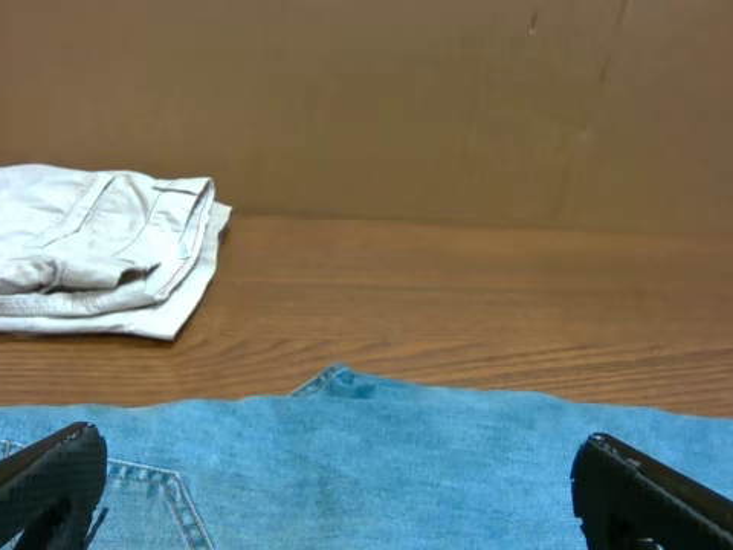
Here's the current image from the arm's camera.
<question>What is the full left/right, up/down, forward/back move of the jaws toward the jeans at [364, 463]? (Unit: centimetres) No need to be exact. Say it as you would aloud.</question>
<answer>Right one centimetre, down sixteen centimetres, forward fifteen centimetres</answer>
<question>Advance the TCP 10 centimetres along its approach direction: would it remain short of the off-white cloth at [58, 249]?</question>
<answer>Yes</answer>
<question>Which side of the fingers is the off-white cloth at [58, 249] on, and how far over? (Unit: centimetres) No need to be exact. Say it as you would aloud.</question>
<answer>Left twenty-four centimetres</answer>
